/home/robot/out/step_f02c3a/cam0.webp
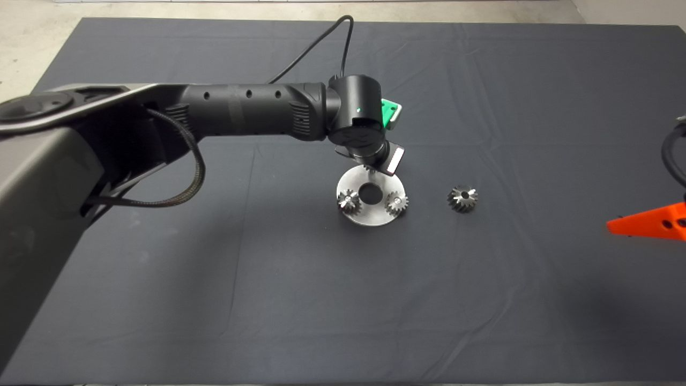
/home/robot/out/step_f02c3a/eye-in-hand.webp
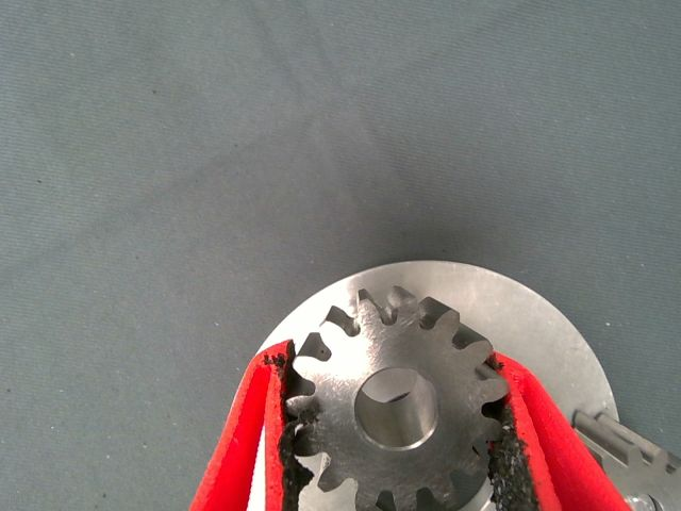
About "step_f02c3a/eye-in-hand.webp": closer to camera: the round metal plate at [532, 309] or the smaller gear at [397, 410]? the smaller gear
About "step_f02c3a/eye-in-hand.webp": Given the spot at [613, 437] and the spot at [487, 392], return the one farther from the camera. the spot at [613, 437]
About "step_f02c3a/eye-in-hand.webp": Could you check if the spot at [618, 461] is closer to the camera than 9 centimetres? no
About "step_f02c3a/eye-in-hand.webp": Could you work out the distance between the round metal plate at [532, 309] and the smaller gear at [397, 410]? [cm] roughly 8.0 centimetres
